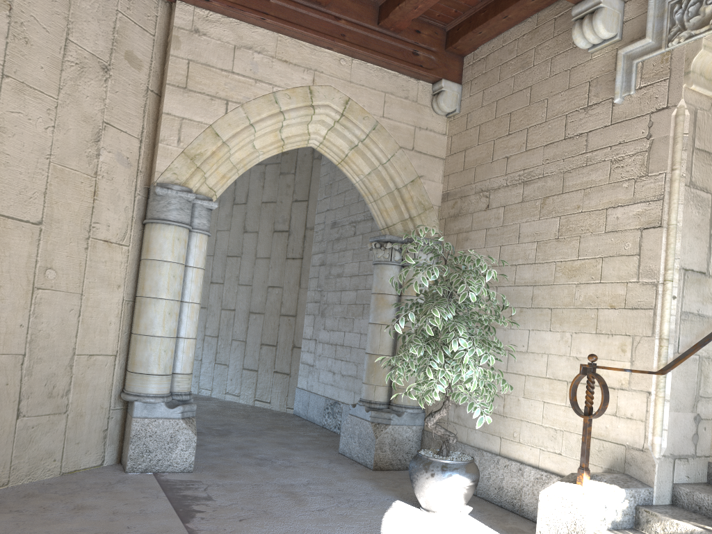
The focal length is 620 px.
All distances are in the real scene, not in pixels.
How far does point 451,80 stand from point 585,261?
1985mm

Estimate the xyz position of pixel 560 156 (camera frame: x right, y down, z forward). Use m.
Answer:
(1.23, -0.84, 3.69)

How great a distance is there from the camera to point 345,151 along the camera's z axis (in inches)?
181

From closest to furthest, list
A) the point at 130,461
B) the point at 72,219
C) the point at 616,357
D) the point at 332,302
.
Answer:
1. the point at 616,357
2. the point at 72,219
3. the point at 130,461
4. the point at 332,302

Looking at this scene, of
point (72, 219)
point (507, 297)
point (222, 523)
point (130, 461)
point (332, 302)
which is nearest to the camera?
point (222, 523)

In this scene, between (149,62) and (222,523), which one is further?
(149,62)

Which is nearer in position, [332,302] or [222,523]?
[222,523]

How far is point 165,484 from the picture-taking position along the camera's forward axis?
11.5 feet

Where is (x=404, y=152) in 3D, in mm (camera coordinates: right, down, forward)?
(363, -1075, 4629)

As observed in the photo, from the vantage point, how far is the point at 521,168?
399 centimetres

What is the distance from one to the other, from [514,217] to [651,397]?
1.49 meters

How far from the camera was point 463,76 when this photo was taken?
4709 mm

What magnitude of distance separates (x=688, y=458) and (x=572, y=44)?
2.43 metres

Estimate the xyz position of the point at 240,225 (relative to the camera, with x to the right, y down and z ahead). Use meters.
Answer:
(-1.45, -0.88, 7.72)

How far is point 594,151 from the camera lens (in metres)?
3.46

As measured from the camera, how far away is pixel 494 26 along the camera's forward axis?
423 centimetres

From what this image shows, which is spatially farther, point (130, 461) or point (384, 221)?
point (384, 221)

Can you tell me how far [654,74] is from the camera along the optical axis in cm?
316

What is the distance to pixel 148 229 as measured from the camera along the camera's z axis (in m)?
3.81

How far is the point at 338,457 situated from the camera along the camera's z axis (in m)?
4.75

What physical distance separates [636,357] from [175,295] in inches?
104

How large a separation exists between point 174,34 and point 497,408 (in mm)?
3121

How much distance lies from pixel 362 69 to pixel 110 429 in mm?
2995
